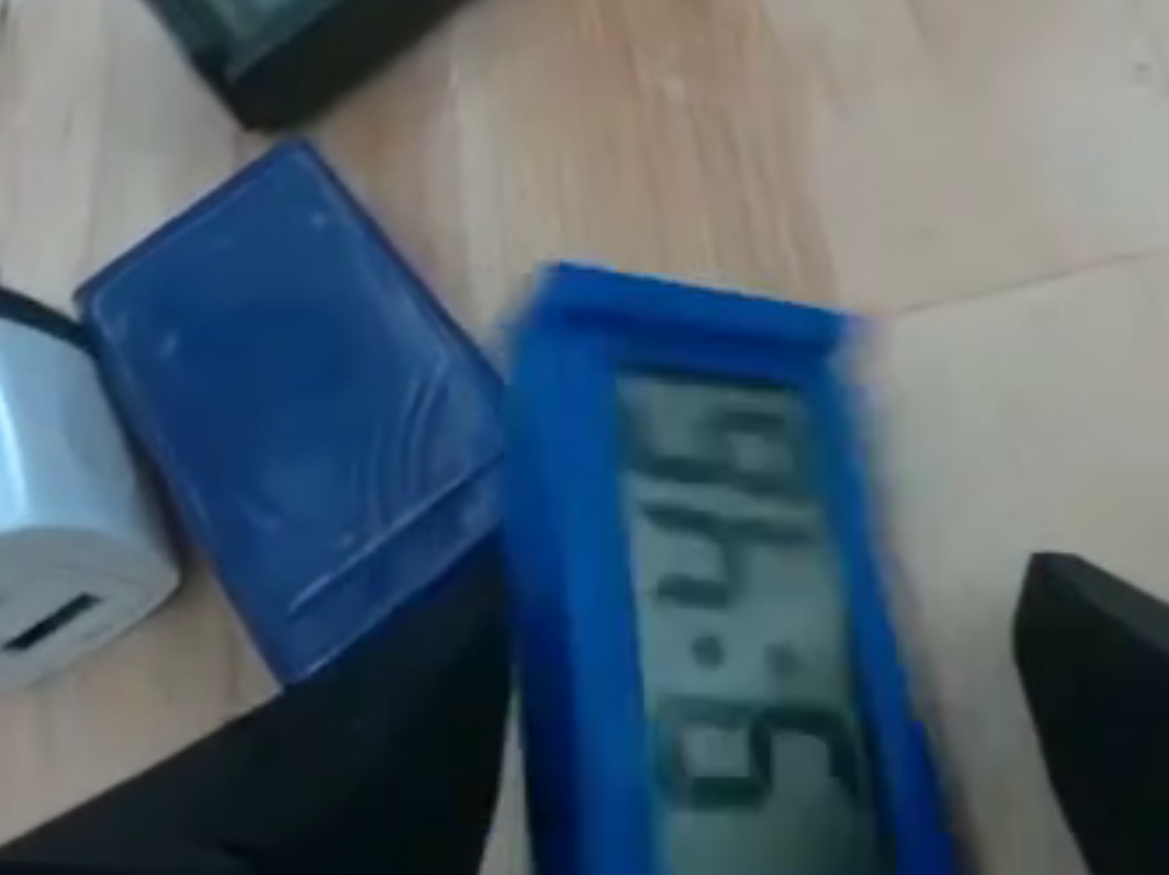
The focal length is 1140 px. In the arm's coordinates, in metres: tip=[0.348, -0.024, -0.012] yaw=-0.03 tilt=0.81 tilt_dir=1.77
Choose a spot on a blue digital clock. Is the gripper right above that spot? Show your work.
Blue digital clock: pixel (726, 645)
Going straight down, the gripper lands at: (783, 607)
Offset right in the image ≈ -0.004 m
Offset up in the image ≈ -0.007 m
Image right, in the arm's axes = (cos(yaw), sin(yaw)) = (cos(-0.03), sin(-0.03)) = (1.000, -0.030)
Image up, in the arm's axes = (-sin(yaw), cos(yaw)) = (0.030, 1.000)
Move = offset right × image right + offset up × image up = -0.004 × (1.000, -0.030) + (-0.007) × (0.030, 1.000) = (-0.004, -0.007) m
Target = tip + move = (0.348, -0.024) + (-0.004, -0.007) = (0.344, -0.031) m
Distance to move = √((-0.004)² + (-0.007)²) = 0.008 m
Lined up (within 0.02 m)? 0.008 < 0.02, so yes
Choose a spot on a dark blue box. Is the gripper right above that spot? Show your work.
Dark blue box: pixel (306, 400)
Going straight down, the gripper lands at: (783, 607)
Offset right in the image ≈ -0.050 m
Offset up in the image ≈ 0.023 m
Image right, in the arm's axes = (cos(yaw), sin(yaw)) = (cos(-0.03), sin(-0.03)) = (1.000, -0.030)
Image up, in the arm's axes = (-sin(yaw), cos(yaw)) = (0.030, 1.000)
Move = offset right × image right + offset up × image up = -0.050 × (1.000, -0.030) + 0.023 × (0.030, 1.000) = (-0.049, 0.025) m
Target = tip + move = (0.348, -0.024) + (-0.049, 0.025) = (0.299, 0.001) m
Distance to move = √((-0.049)² + 0.025²) = 0.055 m
Lined up (within 0.02 m)? 0.055 ≥ 0.02, so no
